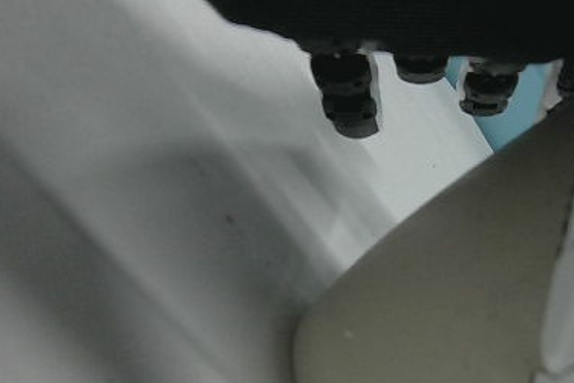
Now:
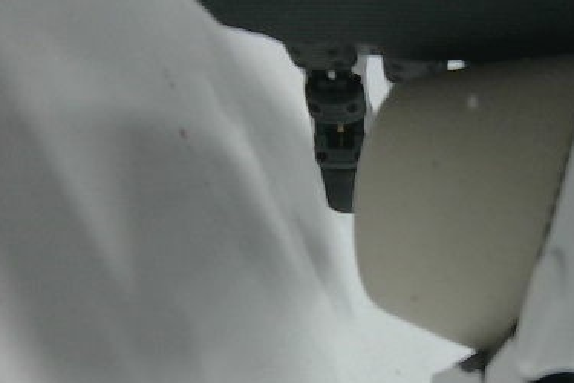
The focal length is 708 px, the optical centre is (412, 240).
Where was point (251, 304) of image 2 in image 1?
hidden
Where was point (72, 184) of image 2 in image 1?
[159, 306]
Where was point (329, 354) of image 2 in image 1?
out of view
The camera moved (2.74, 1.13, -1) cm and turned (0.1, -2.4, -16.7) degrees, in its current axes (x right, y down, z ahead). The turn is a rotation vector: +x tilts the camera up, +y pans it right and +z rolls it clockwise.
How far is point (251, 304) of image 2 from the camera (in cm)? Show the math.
In image 1: hidden, so can't triangulate
Depth by eye ≈ 20.6 cm
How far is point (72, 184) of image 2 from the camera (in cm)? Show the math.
In image 1: (159, 306)
Lens distortion: small
Without the rotation = (159, 306) rotated by (-0.1, 2.4, 16.7) degrees = (183, 236)
Shift in x = 183 - 72 = 111 px
Pixels from centre = 183 - 412 = -229 px
Depth = (focal length * move right - pixels from centre * move ahead) / shift = (708 * 2.74 - (-229) * (-1)) / 111 = (1939.92 - 229) / 111 = 1710.92 / 111 = 15.4 cm
